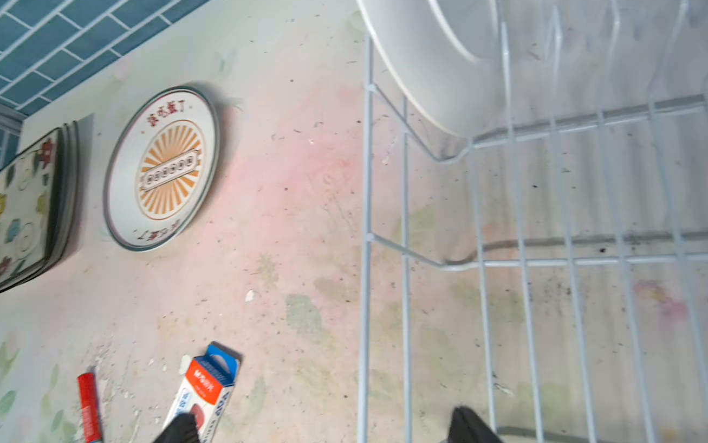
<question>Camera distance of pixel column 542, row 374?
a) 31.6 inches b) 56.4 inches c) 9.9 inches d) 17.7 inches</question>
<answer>c)</answer>
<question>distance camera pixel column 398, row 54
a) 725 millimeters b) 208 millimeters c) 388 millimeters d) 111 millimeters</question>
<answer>b)</answer>
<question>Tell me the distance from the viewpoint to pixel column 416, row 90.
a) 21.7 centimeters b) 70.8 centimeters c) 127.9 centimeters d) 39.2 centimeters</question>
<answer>a)</answer>
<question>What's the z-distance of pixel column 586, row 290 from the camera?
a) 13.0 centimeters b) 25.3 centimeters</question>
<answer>b)</answer>
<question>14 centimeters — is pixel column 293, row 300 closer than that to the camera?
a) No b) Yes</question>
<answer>a)</answer>
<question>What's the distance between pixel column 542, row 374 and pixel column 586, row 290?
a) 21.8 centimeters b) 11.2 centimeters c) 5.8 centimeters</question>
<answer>c)</answer>
